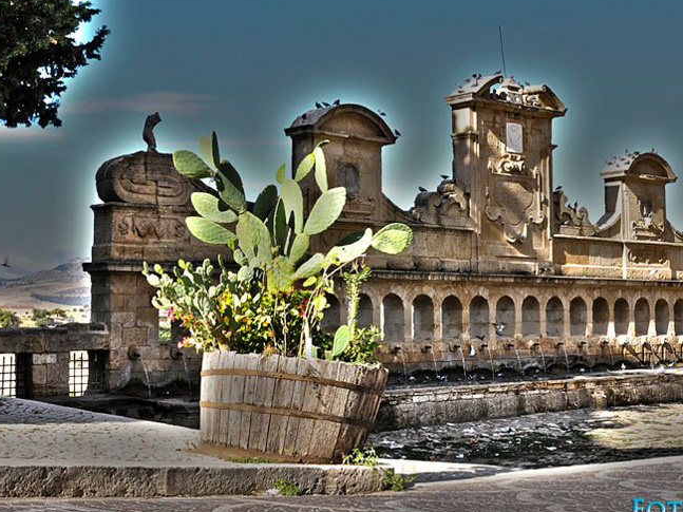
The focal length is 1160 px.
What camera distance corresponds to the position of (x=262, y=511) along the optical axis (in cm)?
790

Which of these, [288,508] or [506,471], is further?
[506,471]

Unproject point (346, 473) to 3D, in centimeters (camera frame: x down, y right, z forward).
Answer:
(180, 4, 961)

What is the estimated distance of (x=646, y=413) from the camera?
73.8 feet

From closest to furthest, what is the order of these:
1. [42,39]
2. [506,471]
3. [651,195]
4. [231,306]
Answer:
[231,306] → [506,471] → [42,39] → [651,195]

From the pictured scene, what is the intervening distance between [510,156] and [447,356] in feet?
15.7

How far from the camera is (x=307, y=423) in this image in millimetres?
9753

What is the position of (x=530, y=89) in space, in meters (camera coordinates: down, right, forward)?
(-3.71, 4.21, 25.57)

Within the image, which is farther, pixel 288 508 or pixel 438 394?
pixel 438 394

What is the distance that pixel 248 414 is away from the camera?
9.88 m

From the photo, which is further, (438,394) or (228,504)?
(438,394)

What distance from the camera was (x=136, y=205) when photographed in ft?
61.9

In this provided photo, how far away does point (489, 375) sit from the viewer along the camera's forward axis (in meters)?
24.0

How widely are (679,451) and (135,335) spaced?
8.71m

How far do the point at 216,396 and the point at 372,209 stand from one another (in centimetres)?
1258

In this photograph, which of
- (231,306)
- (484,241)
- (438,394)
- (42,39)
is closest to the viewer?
(231,306)

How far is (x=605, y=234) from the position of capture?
90.3 feet

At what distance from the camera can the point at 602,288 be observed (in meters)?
27.0

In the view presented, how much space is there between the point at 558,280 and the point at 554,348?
1.52 meters

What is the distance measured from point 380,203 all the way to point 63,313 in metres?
31.8

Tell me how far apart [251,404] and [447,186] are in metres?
14.8

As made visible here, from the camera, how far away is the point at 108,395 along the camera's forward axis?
61.2 feet

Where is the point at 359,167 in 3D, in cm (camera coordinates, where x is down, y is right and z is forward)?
(-172, 35, 2235)
